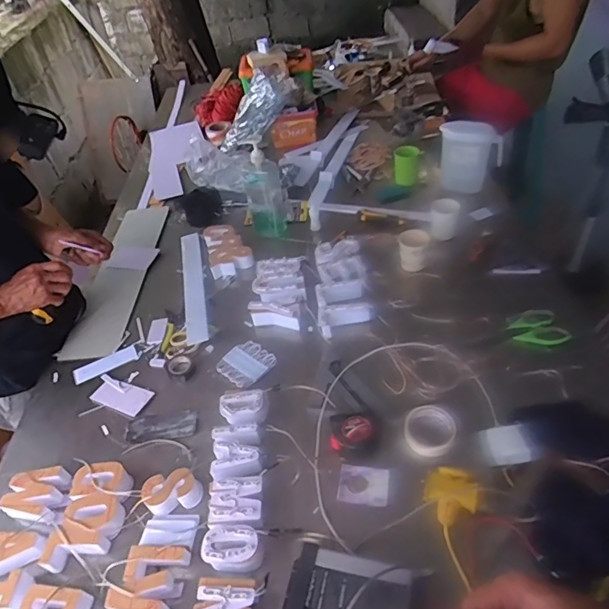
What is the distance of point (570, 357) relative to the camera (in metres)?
0.96

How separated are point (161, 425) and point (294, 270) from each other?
1.547 ft

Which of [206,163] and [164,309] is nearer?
[164,309]

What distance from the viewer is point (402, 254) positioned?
3.809ft

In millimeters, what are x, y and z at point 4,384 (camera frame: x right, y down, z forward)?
(-637, 169, 1025)

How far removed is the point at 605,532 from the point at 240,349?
72.9 centimetres

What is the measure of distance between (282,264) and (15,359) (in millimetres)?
630

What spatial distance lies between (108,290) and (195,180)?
1.646 ft

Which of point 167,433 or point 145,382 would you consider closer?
point 167,433

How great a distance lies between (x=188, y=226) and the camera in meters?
1.43

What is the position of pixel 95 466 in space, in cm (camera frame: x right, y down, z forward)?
(-36.6, 28.5, 84.2)

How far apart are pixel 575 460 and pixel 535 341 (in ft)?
0.97

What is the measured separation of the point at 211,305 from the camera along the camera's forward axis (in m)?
1.17

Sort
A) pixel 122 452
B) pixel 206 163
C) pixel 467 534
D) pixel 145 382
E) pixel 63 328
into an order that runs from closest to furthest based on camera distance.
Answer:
pixel 467 534, pixel 122 452, pixel 145 382, pixel 63 328, pixel 206 163

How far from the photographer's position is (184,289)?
4.038 ft

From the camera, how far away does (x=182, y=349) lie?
1068mm

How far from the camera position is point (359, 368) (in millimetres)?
961

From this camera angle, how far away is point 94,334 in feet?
3.80

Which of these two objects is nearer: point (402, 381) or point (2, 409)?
point (402, 381)

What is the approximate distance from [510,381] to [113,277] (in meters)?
1.03

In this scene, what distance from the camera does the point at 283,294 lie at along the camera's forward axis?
1.12 metres

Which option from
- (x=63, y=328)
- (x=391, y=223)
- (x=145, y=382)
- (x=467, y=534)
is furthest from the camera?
(x=391, y=223)

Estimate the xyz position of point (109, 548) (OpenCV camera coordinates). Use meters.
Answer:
(-0.315, 0.395, 0.777)
